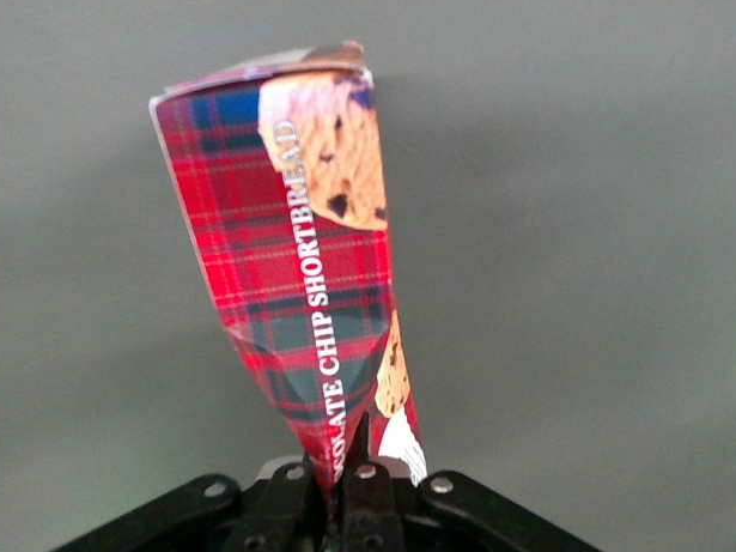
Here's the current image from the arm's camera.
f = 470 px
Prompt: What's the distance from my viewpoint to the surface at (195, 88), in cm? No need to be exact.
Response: The surface at (195, 88) has a depth from the camera of 9 cm.

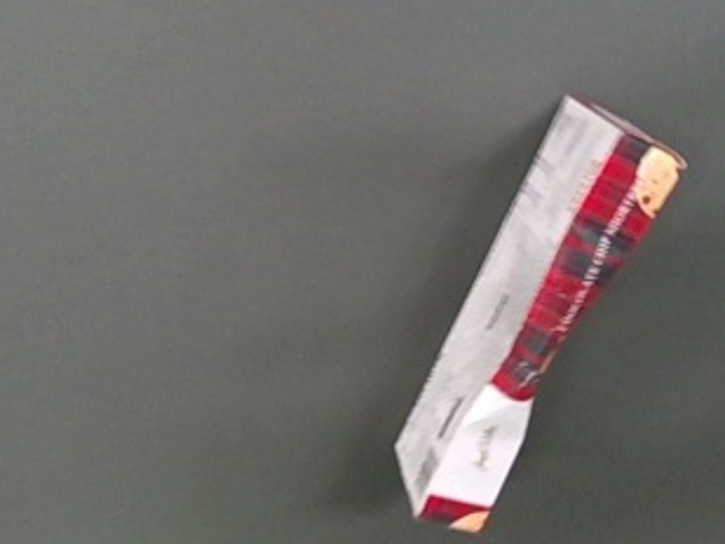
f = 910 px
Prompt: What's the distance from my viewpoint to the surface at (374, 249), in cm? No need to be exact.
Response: The surface at (374, 249) has a depth from the camera of 51 cm.

